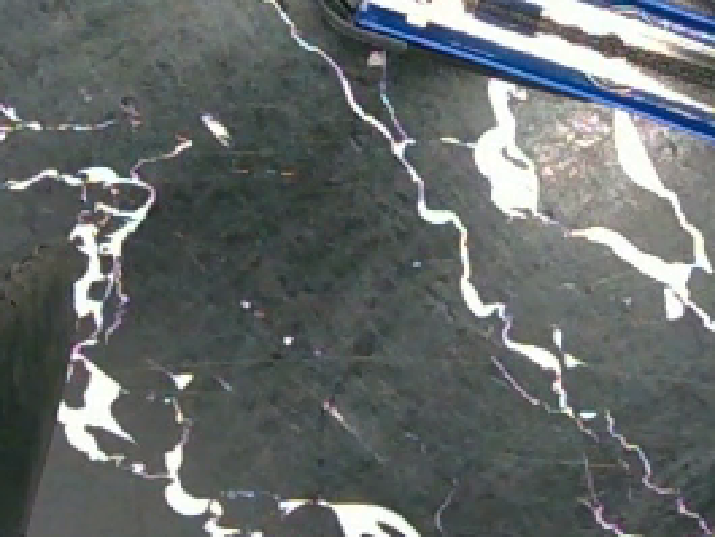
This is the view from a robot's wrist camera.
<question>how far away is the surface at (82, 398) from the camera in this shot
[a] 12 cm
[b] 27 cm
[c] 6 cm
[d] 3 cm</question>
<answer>[b] 27 cm</answer>
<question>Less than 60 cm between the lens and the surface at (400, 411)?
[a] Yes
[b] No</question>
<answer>[a] Yes</answer>
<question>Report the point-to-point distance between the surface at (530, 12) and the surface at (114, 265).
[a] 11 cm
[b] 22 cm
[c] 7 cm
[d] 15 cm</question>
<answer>[a] 11 cm</answer>
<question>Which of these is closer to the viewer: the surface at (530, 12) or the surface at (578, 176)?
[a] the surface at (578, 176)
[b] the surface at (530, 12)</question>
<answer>[b] the surface at (530, 12)</answer>
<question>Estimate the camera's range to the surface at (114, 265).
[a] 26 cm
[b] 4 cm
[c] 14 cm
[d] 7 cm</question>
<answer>[a] 26 cm</answer>
